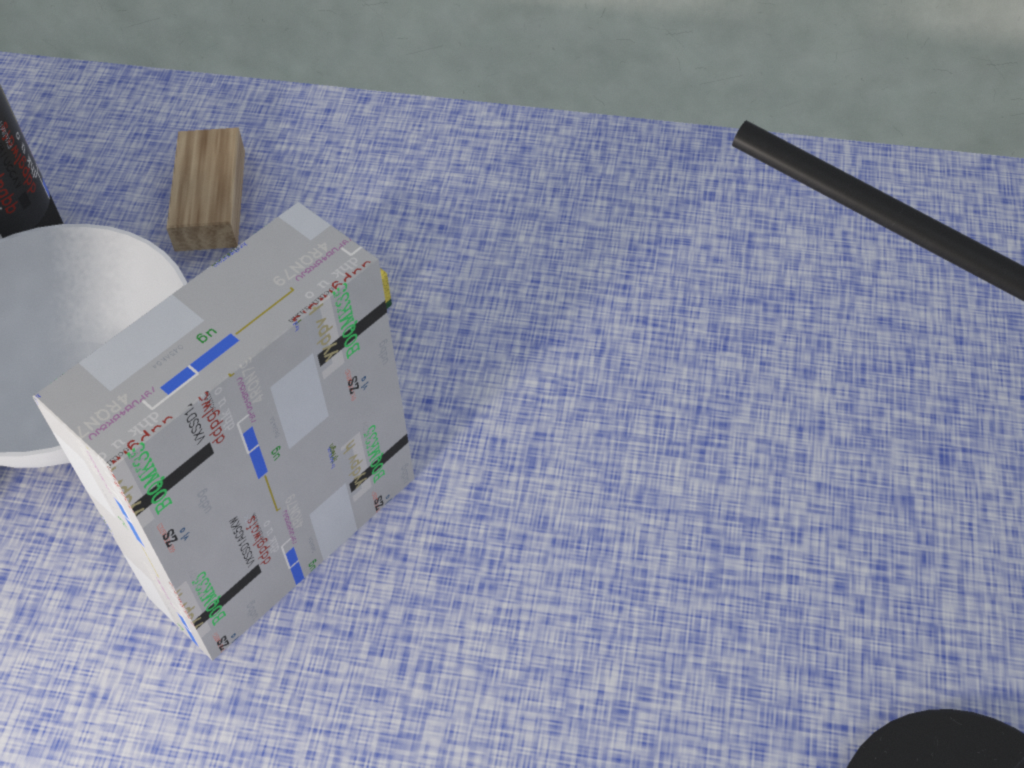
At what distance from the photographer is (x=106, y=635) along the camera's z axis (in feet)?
2.430

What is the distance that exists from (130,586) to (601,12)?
0.733m

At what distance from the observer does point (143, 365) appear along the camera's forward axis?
59.1cm

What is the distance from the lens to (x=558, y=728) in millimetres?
701

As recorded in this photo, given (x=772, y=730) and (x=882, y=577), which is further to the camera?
(x=882, y=577)

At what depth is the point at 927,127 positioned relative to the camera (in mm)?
1255

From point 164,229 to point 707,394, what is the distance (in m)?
0.418

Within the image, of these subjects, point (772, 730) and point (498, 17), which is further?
point (498, 17)

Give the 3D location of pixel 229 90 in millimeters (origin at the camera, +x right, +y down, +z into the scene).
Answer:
(-229, -238, 1019)

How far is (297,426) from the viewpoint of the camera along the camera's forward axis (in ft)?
2.157

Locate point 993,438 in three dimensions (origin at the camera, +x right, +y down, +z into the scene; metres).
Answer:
(0.309, 0.035, 0.807)

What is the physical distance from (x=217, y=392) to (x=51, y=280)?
34.0 centimetres

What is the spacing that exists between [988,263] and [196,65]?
1145 mm

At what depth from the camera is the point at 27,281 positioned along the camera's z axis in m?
0.862

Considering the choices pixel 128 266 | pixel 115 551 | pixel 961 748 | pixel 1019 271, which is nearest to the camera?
pixel 1019 271

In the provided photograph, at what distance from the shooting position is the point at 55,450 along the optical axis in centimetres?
74.3

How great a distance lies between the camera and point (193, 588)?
668 mm
